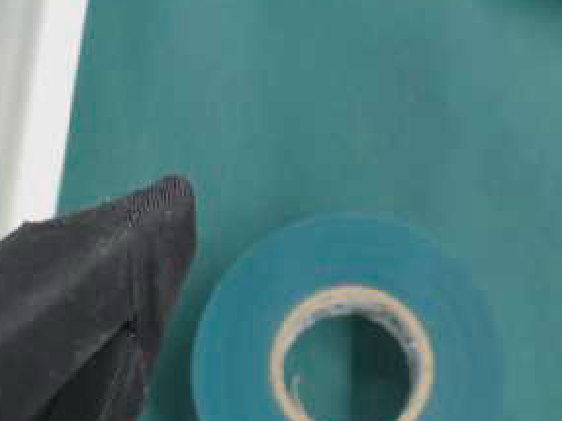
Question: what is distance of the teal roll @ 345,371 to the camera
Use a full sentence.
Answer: From the lens, the teal roll @ 345,371 is about 30.1 centimeters away.

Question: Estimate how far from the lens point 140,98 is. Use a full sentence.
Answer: Point 140,98 sits 31.8 centimeters from the camera.

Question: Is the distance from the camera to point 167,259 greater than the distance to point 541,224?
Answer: No.

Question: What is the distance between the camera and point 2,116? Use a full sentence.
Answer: From the viewpoint of this photo, point 2,116 is 30.6 centimeters away.

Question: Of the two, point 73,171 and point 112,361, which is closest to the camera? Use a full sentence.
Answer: Between point 73,171 and point 112,361, the one closer to the camera is point 112,361.

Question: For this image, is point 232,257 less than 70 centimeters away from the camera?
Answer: Yes.

